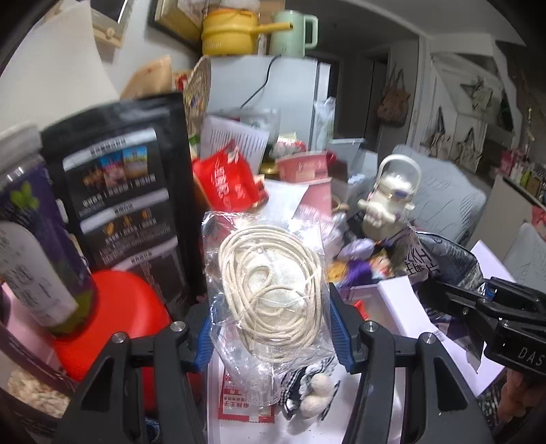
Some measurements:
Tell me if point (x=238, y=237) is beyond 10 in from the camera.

no

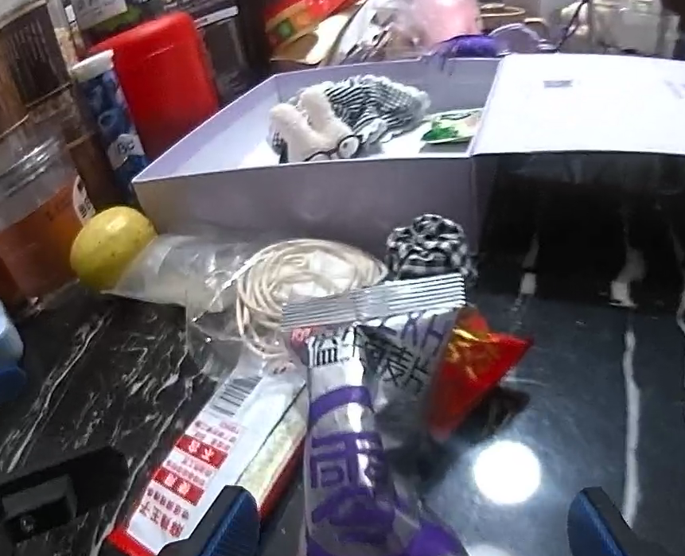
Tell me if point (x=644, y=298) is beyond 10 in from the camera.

no

